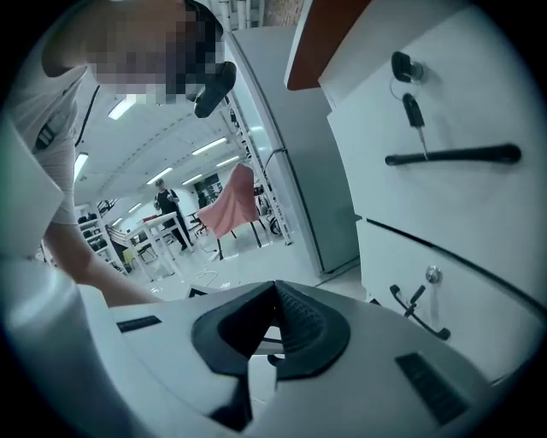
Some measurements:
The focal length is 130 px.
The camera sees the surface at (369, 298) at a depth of 27.6 cm.
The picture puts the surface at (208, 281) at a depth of 104.7 cm.
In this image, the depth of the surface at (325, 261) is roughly 65.1 cm.
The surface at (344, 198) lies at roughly 57.7 cm from the camera.
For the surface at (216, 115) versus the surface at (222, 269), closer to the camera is the surface at (222, 269).
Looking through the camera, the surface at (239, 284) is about 88.3 cm away.
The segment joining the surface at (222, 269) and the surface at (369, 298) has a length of 120.6 cm.
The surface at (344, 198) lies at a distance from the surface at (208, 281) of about 125.6 cm.
